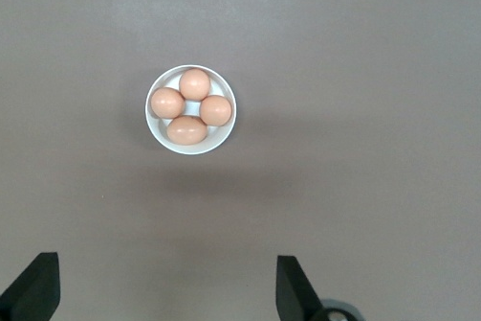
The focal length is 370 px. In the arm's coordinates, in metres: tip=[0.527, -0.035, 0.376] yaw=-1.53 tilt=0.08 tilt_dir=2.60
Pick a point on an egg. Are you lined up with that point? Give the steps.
Egg: at (187, 130)
Going straight down, the gripper lands at: (196, 126)
Error right in the image ~ -0.011 m
Error up in the image ~ -0.005 m
Image right, in the arm's axes = (cos(yaw), sin(yaw)) = (cos(-1.53), sin(-1.53)) = (0.041, -0.999)
Image up, in the arm's axes = (-sin(yaw), cos(yaw)) = (0.999, 0.041)
Move = error right * image right + error up * image up = -0.011 * (0.041, -0.999) + (-0.005) * (0.999, 0.041) = (-0.005, 0.011) m
Target = tip + move = (0.527, -0.035) + (-0.005, 0.011) = (0.522, -0.024) m
Distance to move = sqrt((-0.005)**2 + 0.011**2) = 0.012 m
Lined up (within 0.02 m)? 0.012 < 0.02, so yes
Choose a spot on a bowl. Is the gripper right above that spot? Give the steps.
Bowl: at (168, 79)
Going straight down, the gripper lands at: (196, 126)
Error right in the image ~ -0.038 m
Error up in the image ~ 0.062 m
Image right, in the arm's axes = (cos(yaw), sin(yaw)) = (cos(-1.53), sin(-1.53)) = (0.041, -0.999)
Image up, in the arm's axes = (-sin(yaw), cos(yaw)) = (0.999, 0.041)
Move = error right * image right + error up * image up = -0.038 * (0.041, -0.999) + 0.062 * (0.999, 0.041) = (0.060, 0.041) m
Target = tip + move = (0.527, -0.035) + (0.060, 0.041) = (0.587, 0.006) m
Distance to move = sqrt(0.060**2 + 0.041**2) = 0.073 m
Lined up (within 0.02 m)? 0.073 >= 0.02, so no
